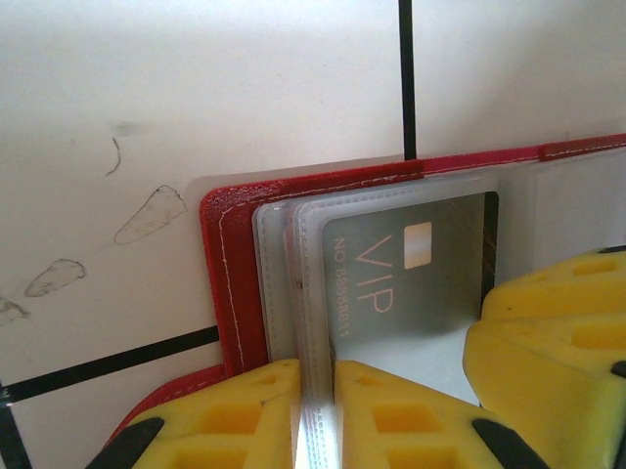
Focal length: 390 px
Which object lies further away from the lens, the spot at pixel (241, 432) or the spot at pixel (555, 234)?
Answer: The spot at pixel (555, 234) sits farther back.
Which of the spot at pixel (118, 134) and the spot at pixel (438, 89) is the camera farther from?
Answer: The spot at pixel (438, 89) is the more distant one.
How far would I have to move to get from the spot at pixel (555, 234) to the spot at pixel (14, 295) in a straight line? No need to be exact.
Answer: Just about 14 centimeters.
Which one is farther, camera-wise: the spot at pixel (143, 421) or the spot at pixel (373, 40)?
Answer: The spot at pixel (373, 40) is further away.
